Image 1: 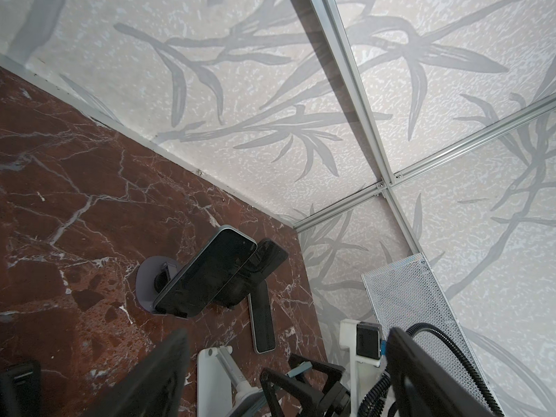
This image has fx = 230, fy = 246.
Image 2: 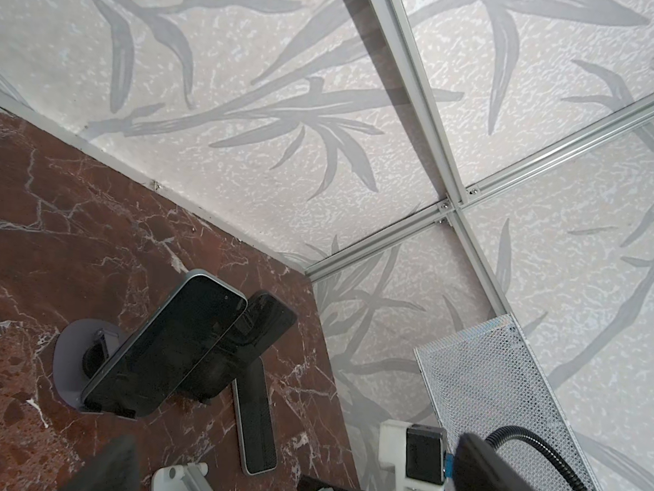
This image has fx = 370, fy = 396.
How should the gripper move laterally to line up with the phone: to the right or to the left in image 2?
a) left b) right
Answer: a)
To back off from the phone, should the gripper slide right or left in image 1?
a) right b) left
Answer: a)
